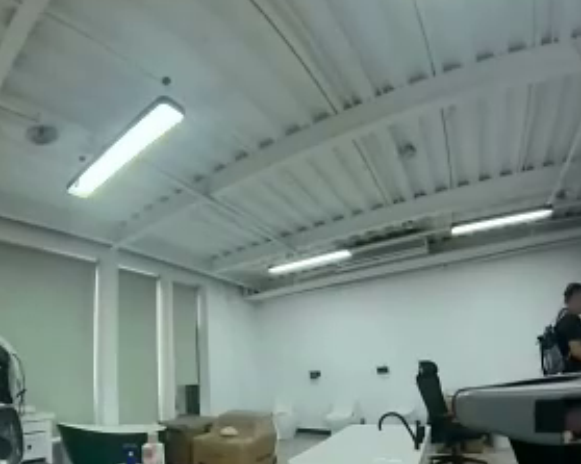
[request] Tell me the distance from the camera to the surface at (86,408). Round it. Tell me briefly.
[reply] Maybe 8 feet.
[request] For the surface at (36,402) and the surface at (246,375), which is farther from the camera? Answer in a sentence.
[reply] It would be the surface at (246,375).
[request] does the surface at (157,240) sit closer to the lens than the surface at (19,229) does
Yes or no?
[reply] no
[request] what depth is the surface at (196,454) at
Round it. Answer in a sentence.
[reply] It's 8 feet away.
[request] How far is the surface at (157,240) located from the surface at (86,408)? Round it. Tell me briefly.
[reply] Close to 7 feet.
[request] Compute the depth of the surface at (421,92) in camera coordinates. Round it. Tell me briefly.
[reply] Roughly 7 feet.
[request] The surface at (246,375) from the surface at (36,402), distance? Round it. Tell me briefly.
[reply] 12 feet
